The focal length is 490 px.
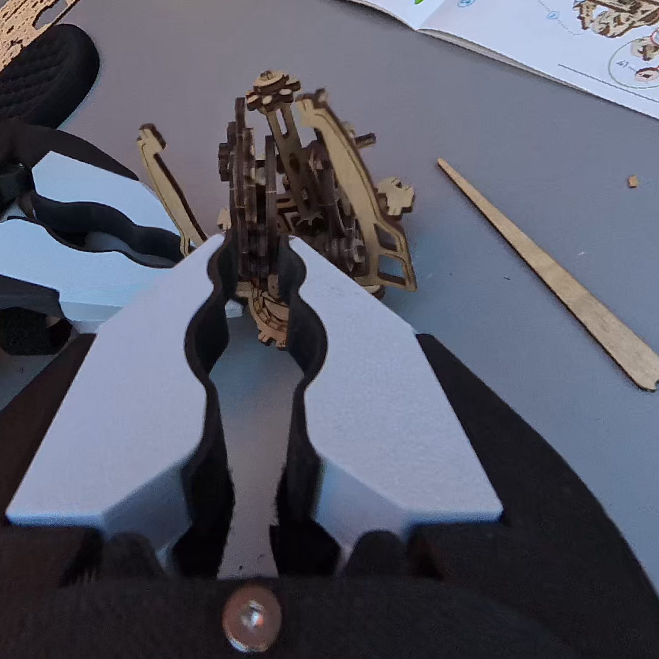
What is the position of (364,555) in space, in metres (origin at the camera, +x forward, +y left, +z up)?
(0.063, -0.003, -0.026)

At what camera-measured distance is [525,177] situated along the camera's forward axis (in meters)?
0.182

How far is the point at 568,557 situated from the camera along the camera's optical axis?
0.220 feet

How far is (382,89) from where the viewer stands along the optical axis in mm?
222

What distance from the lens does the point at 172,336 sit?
91 mm

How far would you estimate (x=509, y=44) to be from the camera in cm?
20.0

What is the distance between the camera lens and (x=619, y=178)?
170 mm

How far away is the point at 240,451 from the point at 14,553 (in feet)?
0.433

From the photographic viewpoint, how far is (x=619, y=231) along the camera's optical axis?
0.165 m

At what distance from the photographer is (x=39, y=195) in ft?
0.564

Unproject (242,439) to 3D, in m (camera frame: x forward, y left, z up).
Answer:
(0.190, 0.036, -0.040)

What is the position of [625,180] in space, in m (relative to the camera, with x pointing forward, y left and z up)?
(0.169, -0.093, 0.050)

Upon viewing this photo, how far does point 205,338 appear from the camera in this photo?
100mm

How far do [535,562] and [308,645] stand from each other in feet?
0.099
